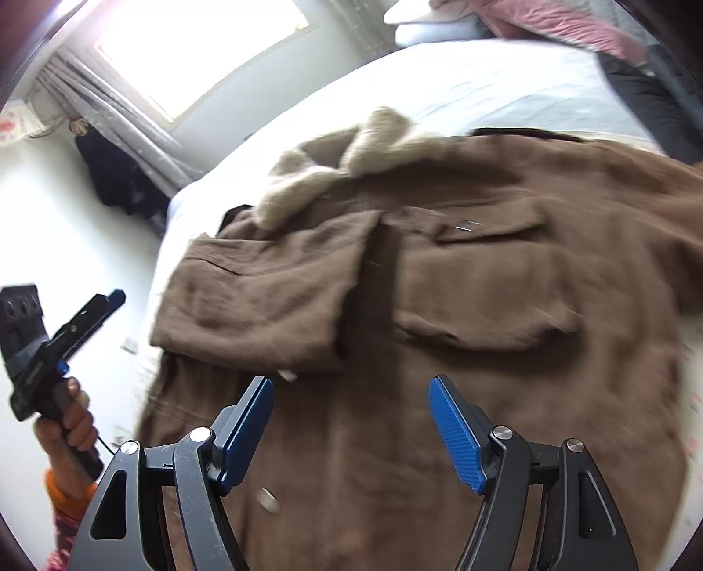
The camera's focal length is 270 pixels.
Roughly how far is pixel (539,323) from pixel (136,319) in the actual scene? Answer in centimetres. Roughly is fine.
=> The distance separating pixel (539,323) and pixel (136,319) is roughly 178cm.
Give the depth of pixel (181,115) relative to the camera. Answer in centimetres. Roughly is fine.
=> In camera coordinates, pixel (181,115) has a depth of 136cm.
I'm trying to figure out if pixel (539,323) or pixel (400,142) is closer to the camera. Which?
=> Of pixel (539,323) and pixel (400,142), the shallower in depth is pixel (539,323).
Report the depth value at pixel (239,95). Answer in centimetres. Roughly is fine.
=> The estimated depth of pixel (239,95) from the camera is 144cm.
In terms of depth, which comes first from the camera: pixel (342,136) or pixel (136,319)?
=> When pixel (342,136) and pixel (136,319) are compared by distance to the camera, the closer is pixel (342,136).
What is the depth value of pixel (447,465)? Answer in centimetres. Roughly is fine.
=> The distance between the lens and pixel (447,465) is 12cm.
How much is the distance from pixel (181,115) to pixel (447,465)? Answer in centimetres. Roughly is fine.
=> As the crow flies, pixel (181,115) to pixel (447,465) is 240cm.
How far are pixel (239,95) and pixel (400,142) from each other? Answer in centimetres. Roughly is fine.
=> Measured point to point, pixel (239,95) and pixel (400,142) are 205cm apart.
